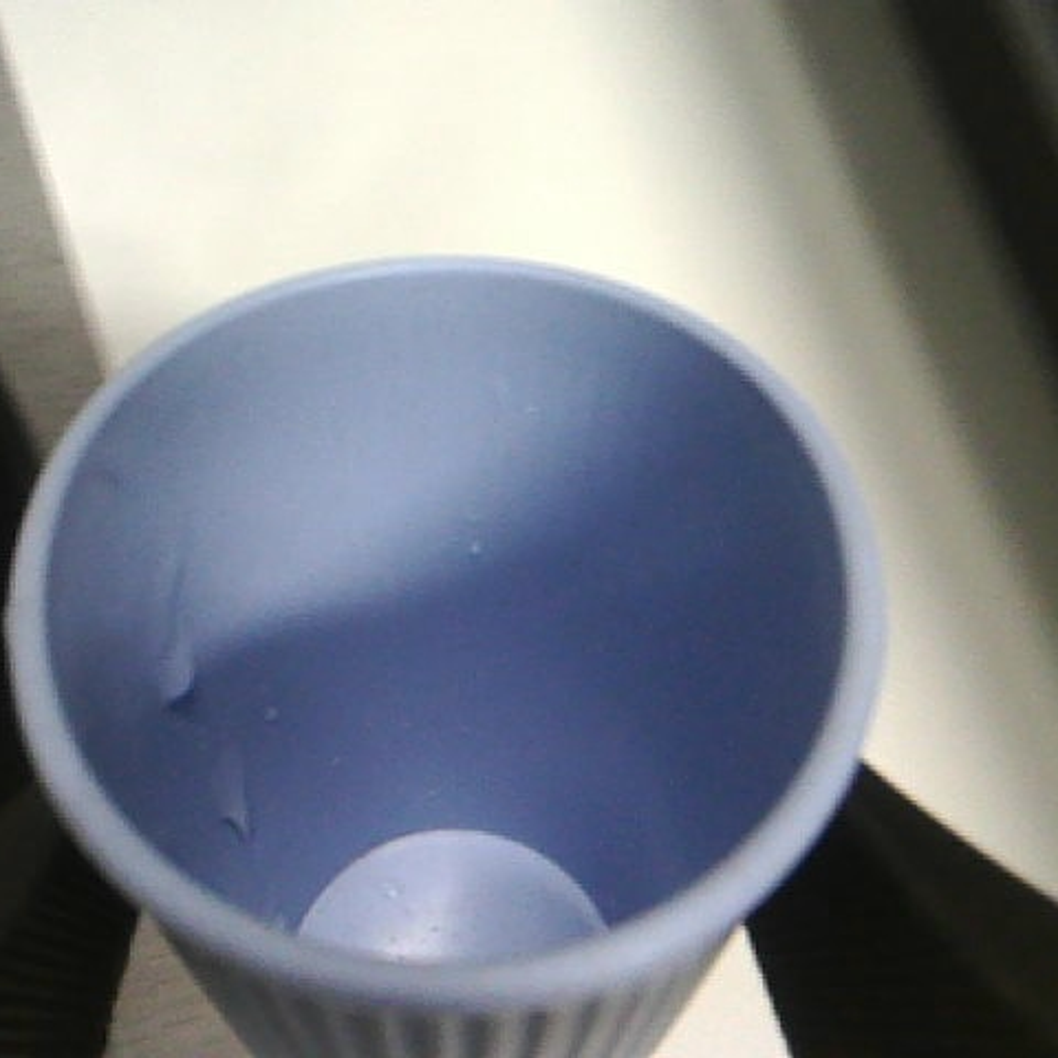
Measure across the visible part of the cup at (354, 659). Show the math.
Real size: about 8.1 cm
Opposite edges: (9, 659), (880, 659)
Apparent size = 880 - 9 = 871 px
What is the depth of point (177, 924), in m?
0.076
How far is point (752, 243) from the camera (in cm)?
32.2
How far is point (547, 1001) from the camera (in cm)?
7.5
